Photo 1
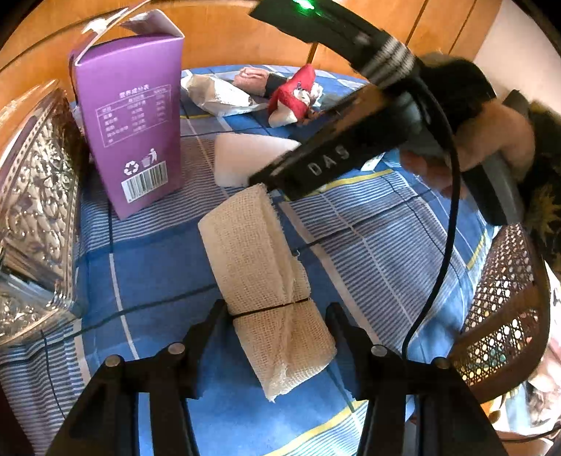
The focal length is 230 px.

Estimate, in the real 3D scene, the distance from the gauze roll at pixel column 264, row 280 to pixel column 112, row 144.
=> 113 mm
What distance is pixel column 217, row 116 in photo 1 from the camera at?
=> 240 mm
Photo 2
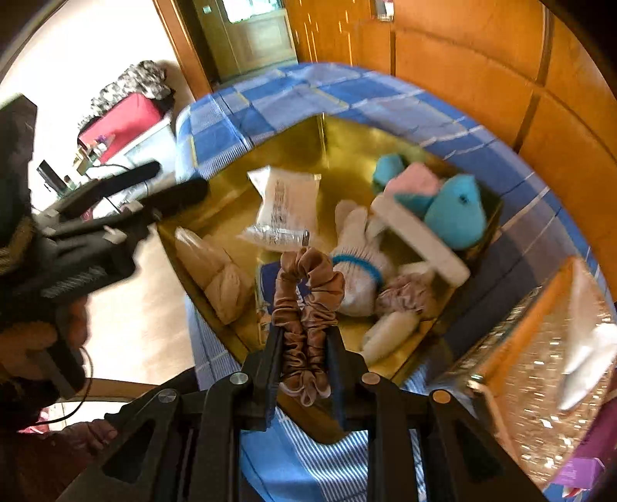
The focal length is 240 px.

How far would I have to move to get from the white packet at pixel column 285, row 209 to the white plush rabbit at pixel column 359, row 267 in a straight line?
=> 89 mm
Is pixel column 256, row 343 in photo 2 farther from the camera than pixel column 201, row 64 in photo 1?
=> no
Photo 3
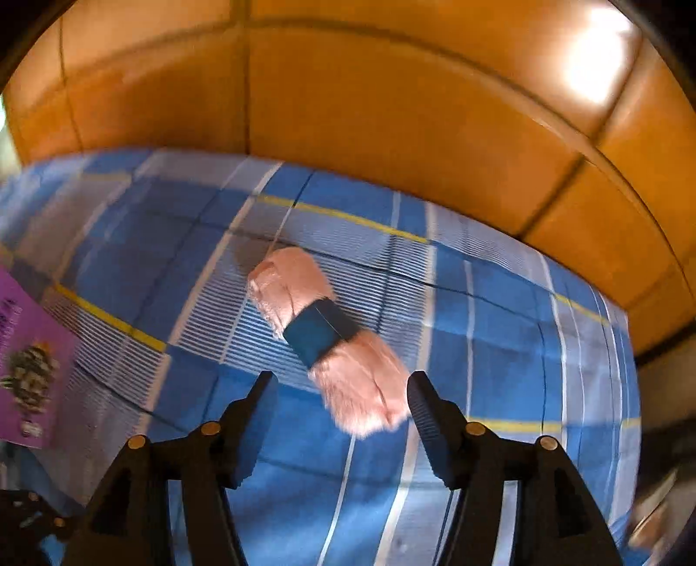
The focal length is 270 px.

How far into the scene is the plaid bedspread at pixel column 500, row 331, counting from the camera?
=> 209 mm
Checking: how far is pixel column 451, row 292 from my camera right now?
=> 219 mm
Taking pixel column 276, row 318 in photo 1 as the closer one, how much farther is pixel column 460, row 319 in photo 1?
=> 58 mm
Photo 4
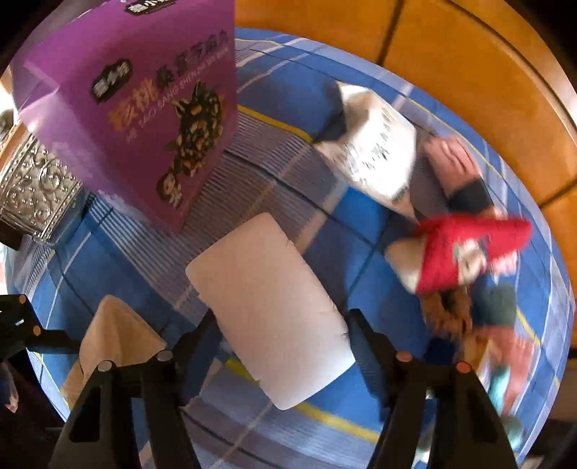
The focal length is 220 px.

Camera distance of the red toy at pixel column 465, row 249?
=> 100 mm
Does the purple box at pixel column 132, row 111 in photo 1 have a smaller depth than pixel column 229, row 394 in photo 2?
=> no
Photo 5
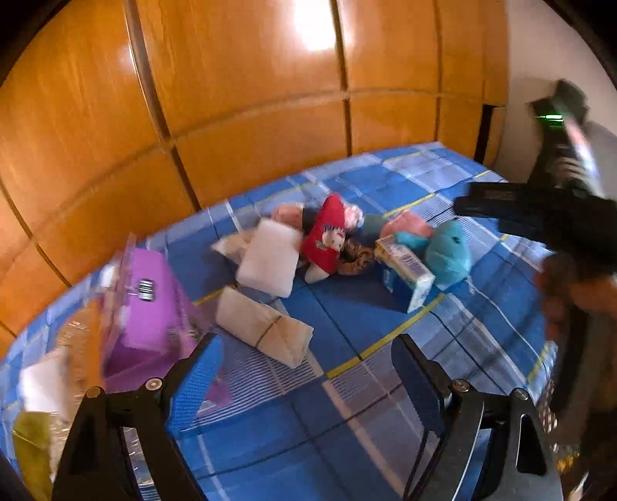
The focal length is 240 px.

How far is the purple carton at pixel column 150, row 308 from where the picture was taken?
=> 128 mm
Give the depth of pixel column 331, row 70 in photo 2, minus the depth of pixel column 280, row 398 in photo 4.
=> 405 mm
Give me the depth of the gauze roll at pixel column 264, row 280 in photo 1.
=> 105 mm
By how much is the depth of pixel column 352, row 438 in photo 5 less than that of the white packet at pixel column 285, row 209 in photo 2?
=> 55 mm
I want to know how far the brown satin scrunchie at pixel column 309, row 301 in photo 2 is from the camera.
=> 115 mm
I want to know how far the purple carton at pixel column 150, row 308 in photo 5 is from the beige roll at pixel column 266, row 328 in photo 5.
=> 121 mm
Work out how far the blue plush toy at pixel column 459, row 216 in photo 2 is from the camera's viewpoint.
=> 168 mm
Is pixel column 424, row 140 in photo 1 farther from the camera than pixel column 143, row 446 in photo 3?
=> yes
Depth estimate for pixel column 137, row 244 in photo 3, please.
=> 186 mm
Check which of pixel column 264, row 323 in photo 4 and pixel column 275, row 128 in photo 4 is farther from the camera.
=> pixel column 275, row 128 in photo 4
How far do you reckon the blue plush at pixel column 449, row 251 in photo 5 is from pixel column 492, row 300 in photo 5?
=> 102 mm
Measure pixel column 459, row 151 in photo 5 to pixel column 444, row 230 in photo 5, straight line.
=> 830 mm
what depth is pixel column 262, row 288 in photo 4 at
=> 110 mm
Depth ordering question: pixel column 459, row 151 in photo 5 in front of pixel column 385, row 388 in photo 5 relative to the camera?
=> no
